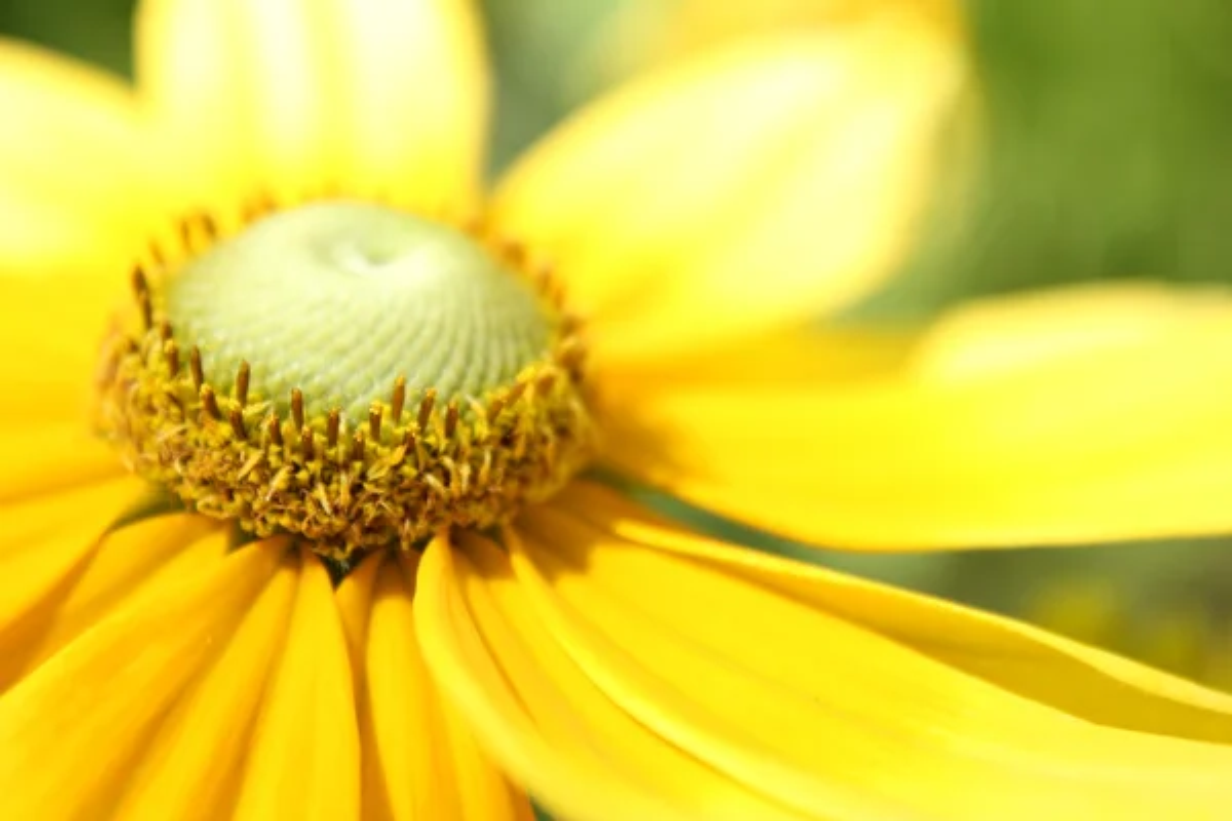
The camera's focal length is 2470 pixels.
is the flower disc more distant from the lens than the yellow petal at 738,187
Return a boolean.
False
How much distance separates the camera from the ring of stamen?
9.6 cm
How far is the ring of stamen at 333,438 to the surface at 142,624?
1.1 cm
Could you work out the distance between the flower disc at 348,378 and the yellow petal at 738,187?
3.5 cm
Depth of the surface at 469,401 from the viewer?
9.9 cm
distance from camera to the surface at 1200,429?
10.5 cm
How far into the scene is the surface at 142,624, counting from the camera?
8.9 cm
